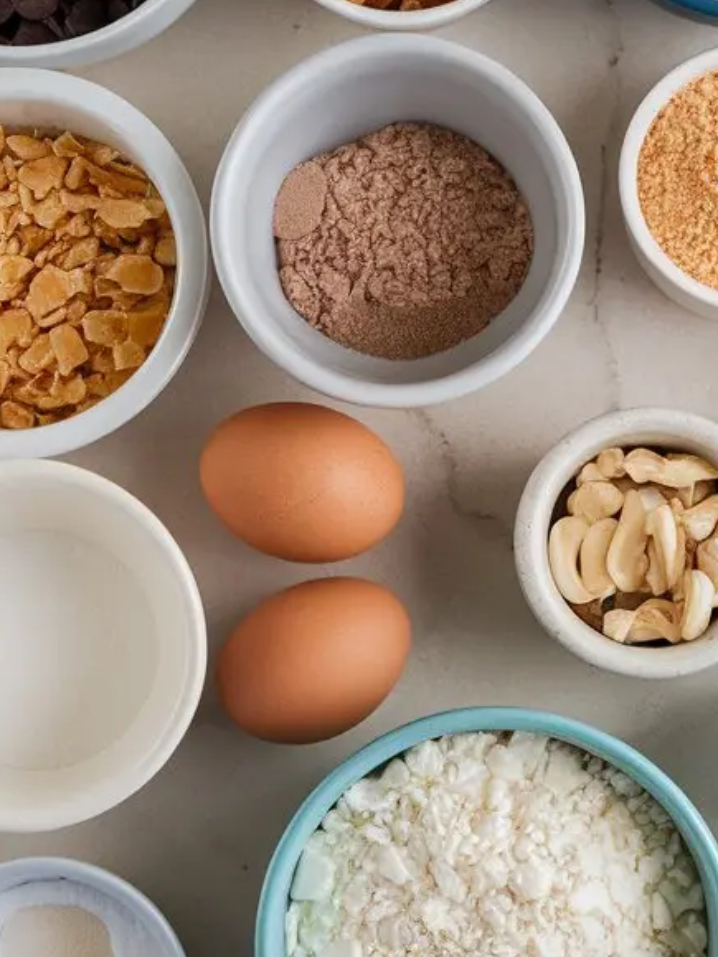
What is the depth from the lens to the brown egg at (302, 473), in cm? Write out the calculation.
Opposite edges: (199, 479), (405, 479)
True size across the view ≈ 5.7 cm
Size in the image = 405 - 199 = 206 px
Focal length ≈ 2030 px
Distance = focal length * true size / size in the image = 2030 * 5.7 / 206 = 56.2 cm
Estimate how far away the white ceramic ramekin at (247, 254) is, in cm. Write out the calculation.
Opposite edges: (209, 221), (586, 221)
True size across the view ≈ 10.8 cm
Size in the image = 586 - 209 = 377 px
Distance = focal length * true size / size in the image = 2030 * 10.8 / 377 = 58.2 cm
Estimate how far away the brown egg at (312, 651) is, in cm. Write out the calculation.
Opposite edges: (216, 659), (407, 659)
True size across the view ≈ 5.3 cm
Size in the image = 407 - 216 = 191 px
Distance = focal length * true size / size in the image = 2030 * 5.3 / 191 = 56.3 cm
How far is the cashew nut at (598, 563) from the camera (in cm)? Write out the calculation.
Opposite edges: (601, 519), (597, 597)
True size across the view ≈ 2.3 cm
Size in the image = sqrt((601 - 597)^2 + (597 - 519)^2) = 78 px
Distance = focal length * true size / size in the image = 2030 * 2.3 / 78 = 59.9 cm
